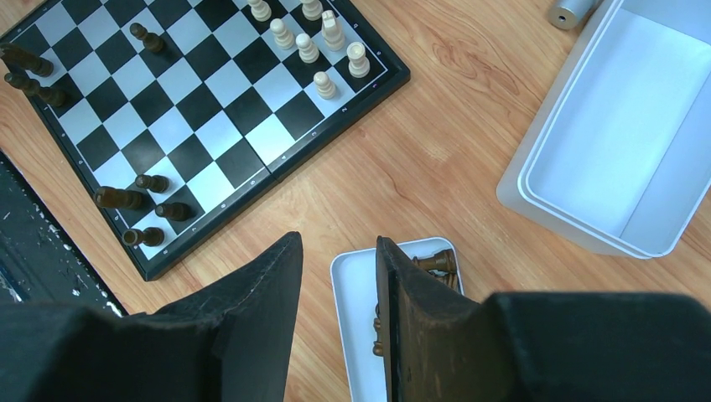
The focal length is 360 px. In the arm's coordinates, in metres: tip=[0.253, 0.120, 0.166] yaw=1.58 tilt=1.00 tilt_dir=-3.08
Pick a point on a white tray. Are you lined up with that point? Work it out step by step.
White tray: at (354, 264)
Where the gripper would land if it went straight down: (360, 242)
Error right in the picture ≈ -0.005 m
Error up in the picture ≈ -0.018 m
Picture right, in the arm's axes = (cos(yaw), sin(yaw)) = (cos(1.58), sin(1.58)) = (-0.009, 1.000)
Picture up, in the arm's axes = (-sin(yaw), cos(yaw)) = (-1.000, -0.009)
Move = error right × picture right + error up × picture up = -0.005 × (-0.009, 1.000) + (-0.018) × (-1.000, -0.009) = (0.018, -0.005) m
New position = tip + move = (0.253, 0.120) + (0.018, -0.005) = (0.271, 0.115) m
Distance to move = √(0.018² + (-0.005)²) = 0.019 m
Lined up (within 0.02 m)? 0.019 < 0.02, so yes
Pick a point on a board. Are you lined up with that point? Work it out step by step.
Board: at (203, 113)
Where the gripper would land if it went straight down: (360, 242)
Error right in the picture ≈ -0.135 m
Error up in the picture ≈ 0.110 m
Picture right, in the arm's axes = (cos(yaw), sin(yaw)) = (cos(1.58), sin(1.58)) = (-0.009, 1.000)
Picture up, in the arm's axes = (-sin(yaw), cos(yaw)) = (-1.000, -0.009)
Move = error right × picture right + error up × picture up = -0.135 × (-0.009, 1.000) + 0.110 × (-1.000, -0.009) = (-0.109, -0.136) m
New position = tip + move = (0.253, 0.120) + (-0.109, -0.136) = (0.144, -0.016) m
Distance to move = √((-0.109)² + (-0.136)²) = 0.174 m
Lined up (within 0.02 m)? 0.174 ≥ 0.02, so no
